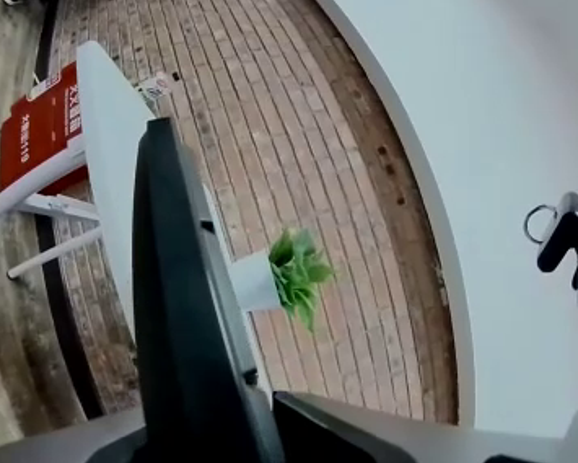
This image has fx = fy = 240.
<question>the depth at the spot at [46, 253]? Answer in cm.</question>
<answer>Approx. 51.9 centimeters</answer>
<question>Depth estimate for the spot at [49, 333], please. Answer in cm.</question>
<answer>Approx. 57.5 centimeters</answer>
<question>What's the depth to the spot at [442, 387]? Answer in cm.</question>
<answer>Approx. 76.1 centimeters</answer>
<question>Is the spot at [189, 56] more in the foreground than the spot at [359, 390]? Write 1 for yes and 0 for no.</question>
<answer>0</answer>
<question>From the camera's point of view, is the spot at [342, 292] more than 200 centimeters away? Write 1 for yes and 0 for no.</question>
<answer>0</answer>
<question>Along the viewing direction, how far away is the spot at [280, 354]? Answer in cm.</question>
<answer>Approx. 72.6 centimeters</answer>
